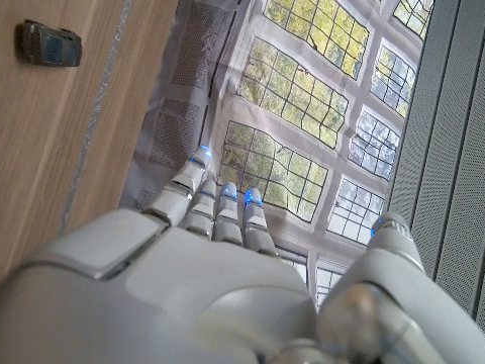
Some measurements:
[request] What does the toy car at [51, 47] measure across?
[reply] ~3.0 centimeters
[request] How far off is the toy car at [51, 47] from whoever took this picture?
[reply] ~19.4 centimeters
